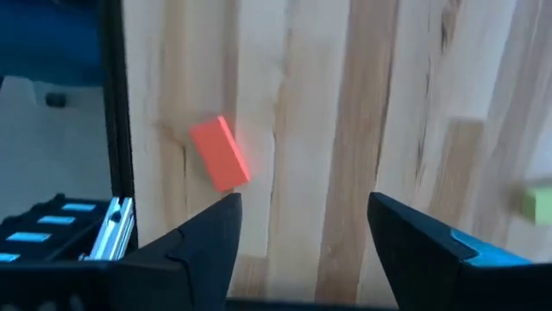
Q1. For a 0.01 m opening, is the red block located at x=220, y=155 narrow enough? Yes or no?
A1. No

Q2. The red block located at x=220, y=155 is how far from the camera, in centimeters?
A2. Approx. 23.9 cm

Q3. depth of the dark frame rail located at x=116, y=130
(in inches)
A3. Approx. 9.8 in

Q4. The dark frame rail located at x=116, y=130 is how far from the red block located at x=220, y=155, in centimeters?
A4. Approx. 9.9 cm

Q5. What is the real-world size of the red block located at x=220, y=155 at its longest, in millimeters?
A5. Approx. 61 mm

